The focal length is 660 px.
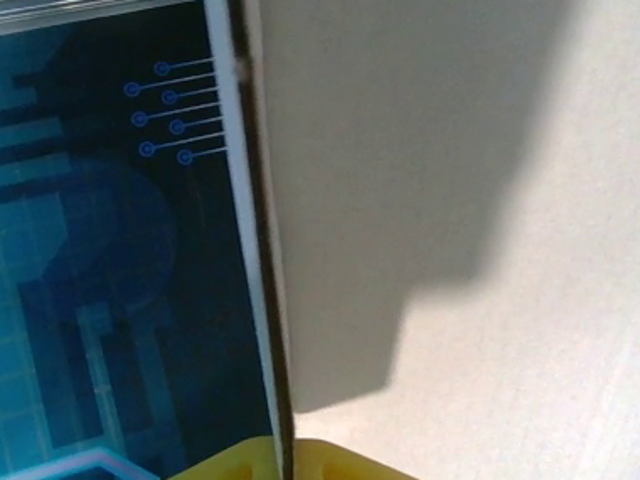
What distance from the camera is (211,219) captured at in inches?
28.85

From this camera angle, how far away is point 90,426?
26.24 inches

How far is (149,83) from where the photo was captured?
0.747 meters

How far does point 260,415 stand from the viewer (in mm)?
705

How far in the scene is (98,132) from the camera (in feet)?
2.376

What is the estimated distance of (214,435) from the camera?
69.1 centimetres

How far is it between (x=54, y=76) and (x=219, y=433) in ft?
1.429

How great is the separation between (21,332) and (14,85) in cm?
27.5

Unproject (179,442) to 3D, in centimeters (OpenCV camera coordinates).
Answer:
(-14.7, 21.1, 68.2)

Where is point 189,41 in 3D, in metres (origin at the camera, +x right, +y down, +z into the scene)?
(-0.154, -0.235, 0.767)

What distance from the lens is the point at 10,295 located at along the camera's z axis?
67.3cm

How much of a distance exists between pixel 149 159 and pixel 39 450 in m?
0.327

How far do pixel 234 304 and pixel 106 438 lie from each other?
192mm

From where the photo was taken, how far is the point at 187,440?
0.684 metres

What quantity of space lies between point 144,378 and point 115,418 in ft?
0.162

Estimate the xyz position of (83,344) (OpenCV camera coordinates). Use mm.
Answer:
(-248, 110, 680)

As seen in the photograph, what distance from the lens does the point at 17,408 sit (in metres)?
0.655

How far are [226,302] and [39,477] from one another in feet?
0.845
